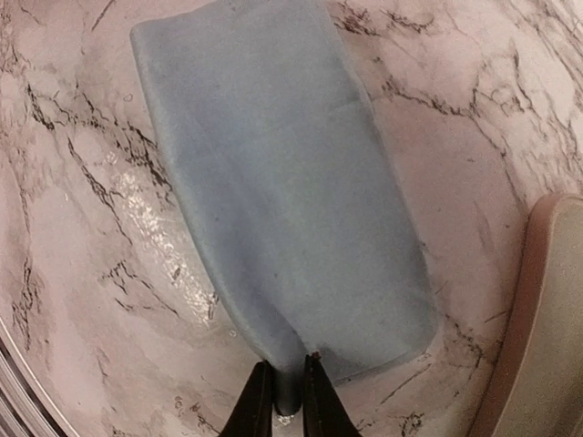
Estimate the distance from the camera to the point at (542, 178). In meters, please.
Roughly 0.095 m.

Estimate the distance from the camera to the point at (532, 214). In meters, please.
Roughly 0.093 m.

Estimate the distance from the camera to the point at (369, 299). In meters, please.
Roughly 0.095 m.

Estimate the distance from the camera to the point at (201, 292). In meters, please.
Roughly 0.096 m.

